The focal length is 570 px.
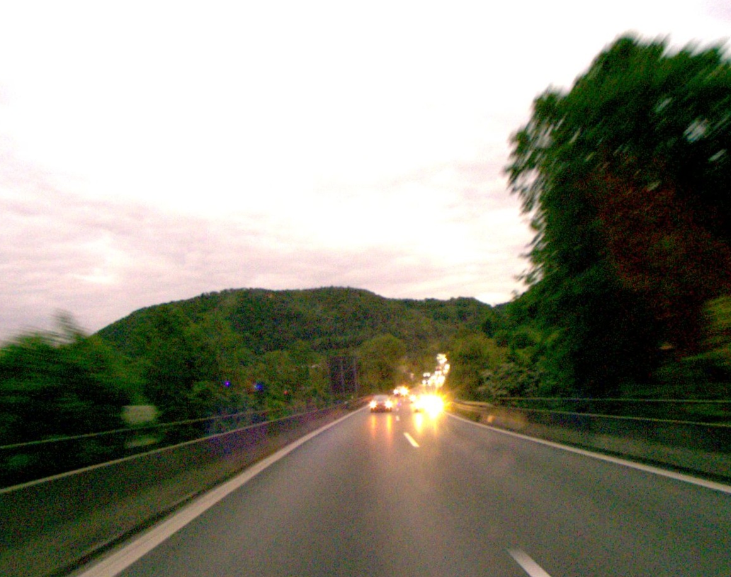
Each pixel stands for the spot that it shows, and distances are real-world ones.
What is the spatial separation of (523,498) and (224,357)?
5910 cm

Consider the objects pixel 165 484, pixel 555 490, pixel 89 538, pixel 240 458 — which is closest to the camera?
pixel 89 538

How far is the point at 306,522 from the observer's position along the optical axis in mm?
7177

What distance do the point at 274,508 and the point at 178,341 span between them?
192 feet

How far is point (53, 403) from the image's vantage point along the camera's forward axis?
50.7 feet

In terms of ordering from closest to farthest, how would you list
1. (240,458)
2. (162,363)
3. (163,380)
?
(240,458) → (162,363) → (163,380)

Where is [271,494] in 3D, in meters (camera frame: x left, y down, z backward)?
(1.65, 3.54, -9.42)

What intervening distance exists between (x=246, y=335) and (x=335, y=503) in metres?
59.0

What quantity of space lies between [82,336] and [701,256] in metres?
24.6

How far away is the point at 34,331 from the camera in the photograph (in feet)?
57.3

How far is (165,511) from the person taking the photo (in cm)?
734

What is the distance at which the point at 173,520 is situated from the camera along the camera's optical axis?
7.41m

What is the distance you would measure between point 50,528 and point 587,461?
10.8 metres

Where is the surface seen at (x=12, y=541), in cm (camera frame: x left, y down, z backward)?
(294, 207, -440)

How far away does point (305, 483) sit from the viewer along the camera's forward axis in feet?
34.5

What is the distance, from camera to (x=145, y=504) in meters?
6.99

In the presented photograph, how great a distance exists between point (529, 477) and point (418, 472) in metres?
2.28

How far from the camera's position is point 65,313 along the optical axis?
1726cm

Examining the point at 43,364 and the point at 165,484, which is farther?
the point at 43,364

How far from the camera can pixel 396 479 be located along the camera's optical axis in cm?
1060

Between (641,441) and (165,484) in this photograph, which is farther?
(641,441)

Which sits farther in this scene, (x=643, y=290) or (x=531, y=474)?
(x=643, y=290)

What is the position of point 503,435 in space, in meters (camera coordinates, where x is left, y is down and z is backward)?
(-4.82, 5.18, -19.66)
